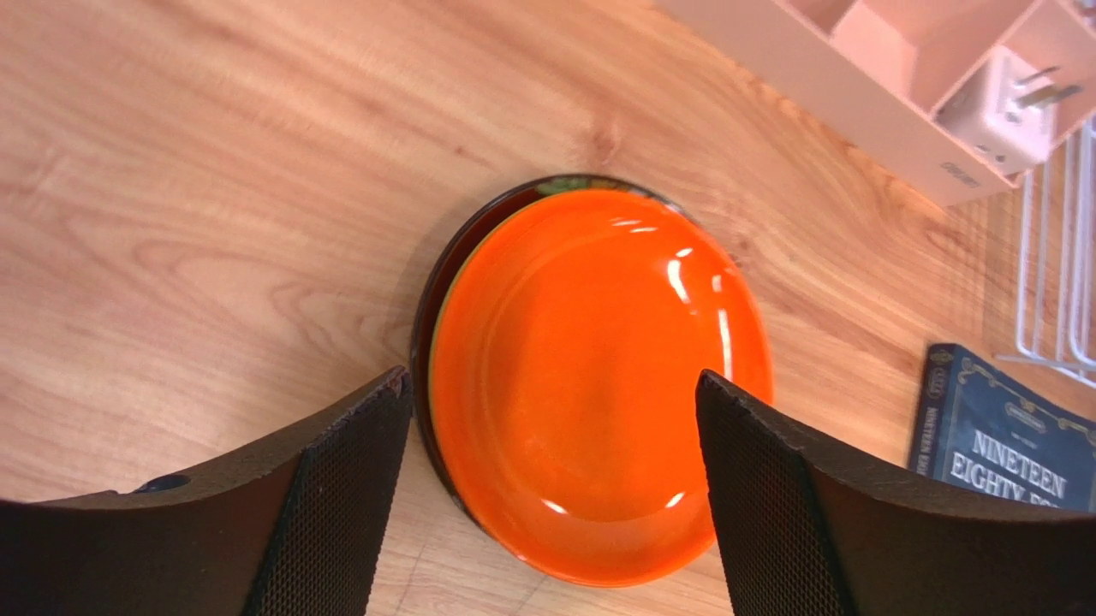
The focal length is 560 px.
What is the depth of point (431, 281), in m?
0.20
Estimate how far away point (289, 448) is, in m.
0.09
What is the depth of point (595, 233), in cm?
22.5
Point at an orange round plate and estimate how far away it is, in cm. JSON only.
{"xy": [599, 306], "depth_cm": 22.8}
